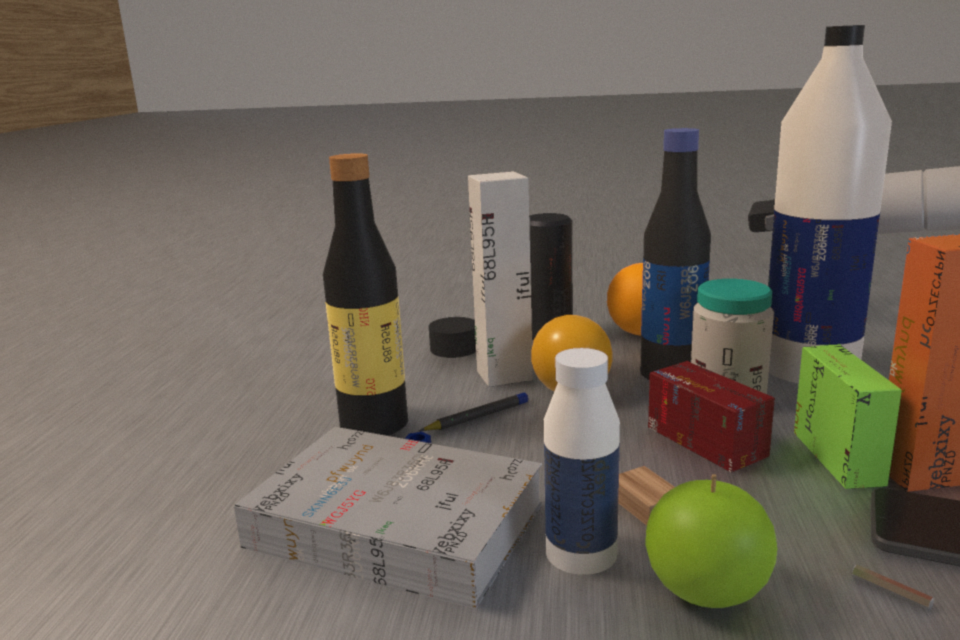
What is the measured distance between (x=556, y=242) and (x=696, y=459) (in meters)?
0.295

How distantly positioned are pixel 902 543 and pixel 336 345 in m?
0.426

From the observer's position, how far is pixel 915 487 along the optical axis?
0.543 m

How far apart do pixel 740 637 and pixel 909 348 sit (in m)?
0.241

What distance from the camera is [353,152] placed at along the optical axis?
8.472ft

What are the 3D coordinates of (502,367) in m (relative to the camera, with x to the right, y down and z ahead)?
(0.021, 0.045, 0.741)

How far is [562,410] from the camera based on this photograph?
449 mm

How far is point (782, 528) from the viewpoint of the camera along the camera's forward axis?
511 millimetres

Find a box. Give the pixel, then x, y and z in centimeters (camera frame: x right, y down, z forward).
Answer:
(846, 415), at (25.6, 6.7, 54.3)

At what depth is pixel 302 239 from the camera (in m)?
1.381

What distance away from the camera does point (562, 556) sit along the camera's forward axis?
1.561 feet

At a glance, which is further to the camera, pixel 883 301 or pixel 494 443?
pixel 883 301

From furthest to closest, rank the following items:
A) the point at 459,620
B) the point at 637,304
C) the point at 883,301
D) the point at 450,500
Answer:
the point at 883,301 > the point at 637,304 > the point at 450,500 > the point at 459,620

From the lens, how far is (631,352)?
812 mm

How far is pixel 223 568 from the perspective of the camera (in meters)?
0.496

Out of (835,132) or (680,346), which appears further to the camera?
(680,346)

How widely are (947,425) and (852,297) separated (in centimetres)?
18.3

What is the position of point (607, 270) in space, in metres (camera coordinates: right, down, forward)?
(0.182, -0.071, 1.109)
